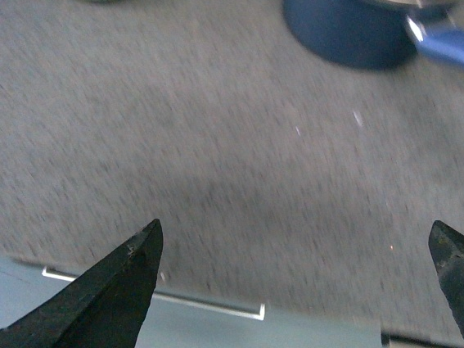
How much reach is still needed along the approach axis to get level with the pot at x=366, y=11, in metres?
around 0.200 m

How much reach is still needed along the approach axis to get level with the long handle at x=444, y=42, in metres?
around 0.153 m

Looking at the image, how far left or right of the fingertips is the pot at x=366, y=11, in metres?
right 0.073 m

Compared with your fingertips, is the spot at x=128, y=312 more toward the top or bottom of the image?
bottom

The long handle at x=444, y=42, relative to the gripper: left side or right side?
right

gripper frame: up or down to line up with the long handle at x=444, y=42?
up

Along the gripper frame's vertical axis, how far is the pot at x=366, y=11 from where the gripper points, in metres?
up 0.040 m

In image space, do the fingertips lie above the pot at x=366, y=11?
no

